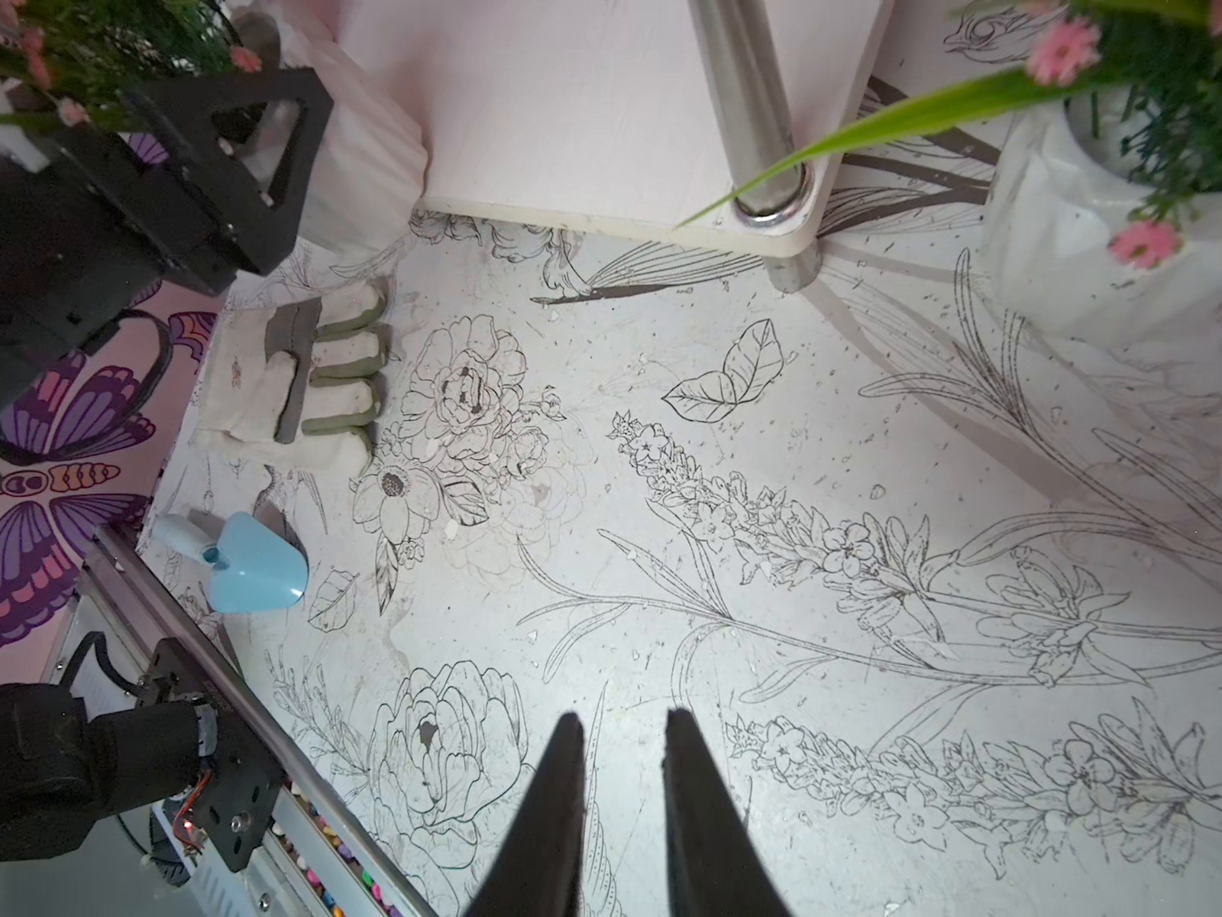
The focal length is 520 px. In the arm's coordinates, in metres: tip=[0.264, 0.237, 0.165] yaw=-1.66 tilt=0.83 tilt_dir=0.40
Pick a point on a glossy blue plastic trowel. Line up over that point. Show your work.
Glossy blue plastic trowel: pixel (250, 561)
Spot straight below the gripper: (785, 655)
Offset right in the image: about -0.388 m
Offset up in the image: about 0.044 m
Image right, in the arm's axes = (cos(yaw), sin(yaw)) = (cos(-1.66), sin(-1.66)) = (-0.089, -0.996)
Image up, in the arm's axes = (-sin(yaw), cos(yaw)) = (0.996, -0.089)
Move = offset right * image right + offset up * image up = -0.388 * (-0.089, -0.996) + 0.044 * (0.996, -0.089) = (0.078, 0.383) m
New position = tip + move = (0.264, 0.237) + (0.078, 0.383) = (0.342, 0.620) m
Distance to move = sqrt(0.078^2 + 0.383^2) = 0.391 m
Lined up to begin with (within 0.02 m)? 0.391 >= 0.02, so no
